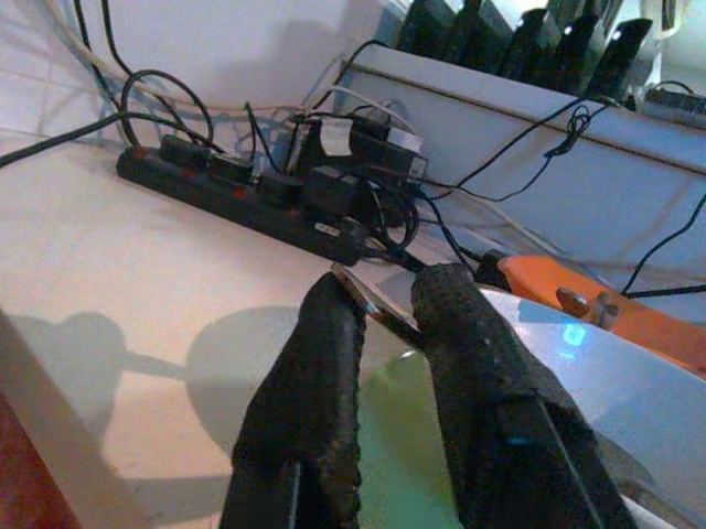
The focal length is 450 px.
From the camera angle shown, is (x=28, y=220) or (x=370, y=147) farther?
(x=370, y=147)

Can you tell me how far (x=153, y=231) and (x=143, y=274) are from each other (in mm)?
80

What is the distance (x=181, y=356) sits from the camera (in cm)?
21.5

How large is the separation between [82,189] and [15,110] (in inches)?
5.77

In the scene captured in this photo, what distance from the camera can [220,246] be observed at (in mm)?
365

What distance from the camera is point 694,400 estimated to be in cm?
21.4

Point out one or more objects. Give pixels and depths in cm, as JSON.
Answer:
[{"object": "spoon handle", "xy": [375, 303], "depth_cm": 9.0}]

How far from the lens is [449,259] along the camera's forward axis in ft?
1.837

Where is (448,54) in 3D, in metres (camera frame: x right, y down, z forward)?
(0.142, -0.321, 0.660)

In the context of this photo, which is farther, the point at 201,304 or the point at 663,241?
the point at 663,241

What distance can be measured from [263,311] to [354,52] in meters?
0.540

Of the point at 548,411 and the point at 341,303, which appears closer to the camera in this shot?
the point at 548,411

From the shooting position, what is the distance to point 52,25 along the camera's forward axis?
0.426 meters

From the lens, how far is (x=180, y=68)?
522 millimetres

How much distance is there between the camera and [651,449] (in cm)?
20.8

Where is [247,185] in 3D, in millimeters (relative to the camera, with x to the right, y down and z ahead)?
(-108, -84, 450)

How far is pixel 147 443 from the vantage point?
0.163 meters

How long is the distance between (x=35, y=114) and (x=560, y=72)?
2.071 feet
